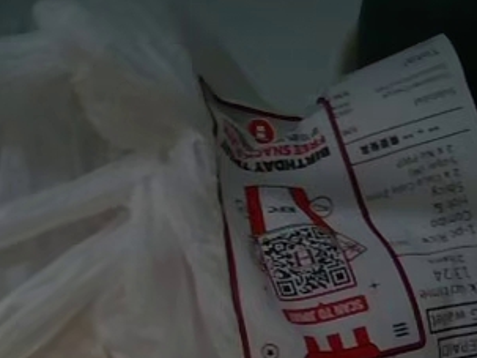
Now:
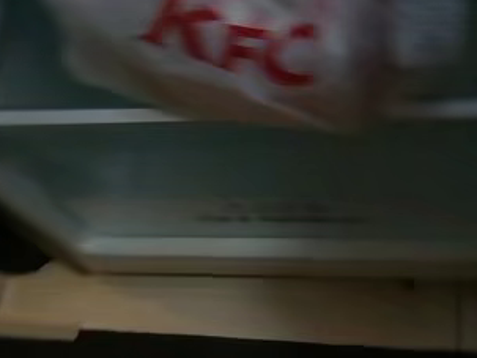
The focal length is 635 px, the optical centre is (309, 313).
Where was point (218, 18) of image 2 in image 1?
out of view
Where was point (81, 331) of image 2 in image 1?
out of view
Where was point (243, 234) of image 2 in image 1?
out of view
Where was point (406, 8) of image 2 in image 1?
out of view
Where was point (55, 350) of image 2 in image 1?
out of view
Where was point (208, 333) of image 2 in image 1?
out of view
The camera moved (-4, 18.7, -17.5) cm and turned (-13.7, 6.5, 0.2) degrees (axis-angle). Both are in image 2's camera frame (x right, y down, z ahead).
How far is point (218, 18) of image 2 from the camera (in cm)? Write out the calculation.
In image 1: out of view, so can't triangulate
Estimated depth ~ 37.8 cm
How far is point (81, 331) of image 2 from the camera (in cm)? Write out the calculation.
In image 1: out of view, so can't triangulate
Estimated depth ~ 77.6 cm
